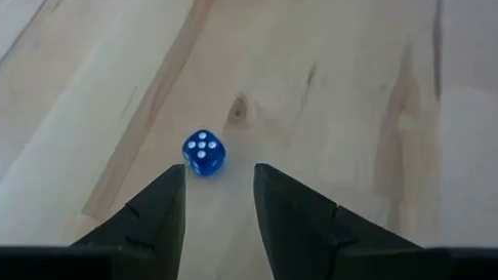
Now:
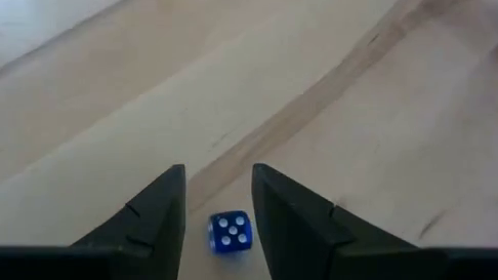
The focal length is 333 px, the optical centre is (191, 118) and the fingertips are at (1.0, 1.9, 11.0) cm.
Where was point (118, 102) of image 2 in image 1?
[33, 125]
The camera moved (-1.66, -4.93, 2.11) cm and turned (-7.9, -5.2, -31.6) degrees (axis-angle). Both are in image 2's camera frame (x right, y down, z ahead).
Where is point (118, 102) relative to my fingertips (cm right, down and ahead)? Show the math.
Same point in image 1: (33, 125)
Lens distortion: small
Without the rotation = (33, 125) rotated by (7.9, 5.2, 31.6) degrees = (96, 7)
Shift in y = 7 - 102 = -95 px
Pixels from centre = 7 - 118 = -111 px
Depth = (focal length * move down - pixels from centre * move ahead) / shift = (333 * (-4.93) - (-111) * 2.11) / (-95) = (-1641.69 - (-234.21)) / (-95) = -1407.48 / (-95) = 14.8 cm
Right of the camera = (x - centre x) * depth / focal length = (118 - 191) * 14.8 / 333 = -3.2 cm
Down from the camera = (y - centre y) * depth / focal length = (102 - 118) * 14.8 / 333 = -0.7 cm
Offset = (right, down, depth) - fingertips = (-3.2, -0.7, 14.8) - (1.0, 1.9, 11.0) = (-4.2, -2.6, 3.8) cm
Would closing now pinch that exact spot? no
